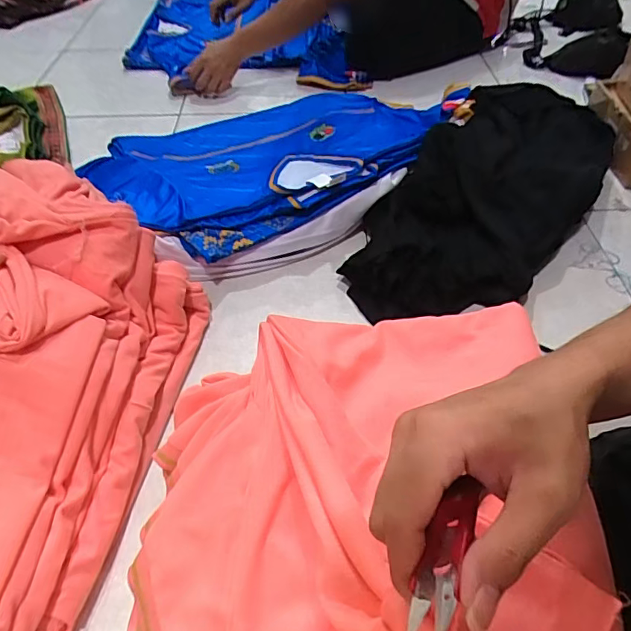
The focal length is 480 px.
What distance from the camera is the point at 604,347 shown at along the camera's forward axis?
28.9 cm

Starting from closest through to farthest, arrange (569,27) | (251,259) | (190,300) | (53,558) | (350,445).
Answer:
(350,445) → (53,558) → (190,300) → (251,259) → (569,27)

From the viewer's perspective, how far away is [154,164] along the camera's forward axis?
33.09 inches

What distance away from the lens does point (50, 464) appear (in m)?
0.47

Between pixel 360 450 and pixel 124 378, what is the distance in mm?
302

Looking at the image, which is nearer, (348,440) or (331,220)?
(348,440)

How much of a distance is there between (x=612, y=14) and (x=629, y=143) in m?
1.04

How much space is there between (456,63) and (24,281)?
46.93 inches

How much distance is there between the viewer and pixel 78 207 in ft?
1.91

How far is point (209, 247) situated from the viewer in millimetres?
733

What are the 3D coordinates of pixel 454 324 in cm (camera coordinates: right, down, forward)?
(13.6, 0.9, 47.3)

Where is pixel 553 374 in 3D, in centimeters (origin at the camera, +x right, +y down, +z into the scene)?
(13.2, 3.2, 26.7)

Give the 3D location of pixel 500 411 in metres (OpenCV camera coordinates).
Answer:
(0.089, 0.046, 0.233)

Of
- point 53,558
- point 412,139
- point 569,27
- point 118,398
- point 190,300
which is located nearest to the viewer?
point 53,558

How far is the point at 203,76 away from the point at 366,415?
100.8cm

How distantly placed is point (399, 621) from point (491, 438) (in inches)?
4.38

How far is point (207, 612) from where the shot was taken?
0.36 m

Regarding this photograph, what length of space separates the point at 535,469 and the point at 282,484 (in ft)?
0.64

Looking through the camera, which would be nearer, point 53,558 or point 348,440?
point 348,440

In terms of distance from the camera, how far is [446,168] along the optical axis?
796mm

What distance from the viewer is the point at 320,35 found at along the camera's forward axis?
1281 millimetres

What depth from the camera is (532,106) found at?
3.037 ft

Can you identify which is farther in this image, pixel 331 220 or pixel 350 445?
pixel 331 220
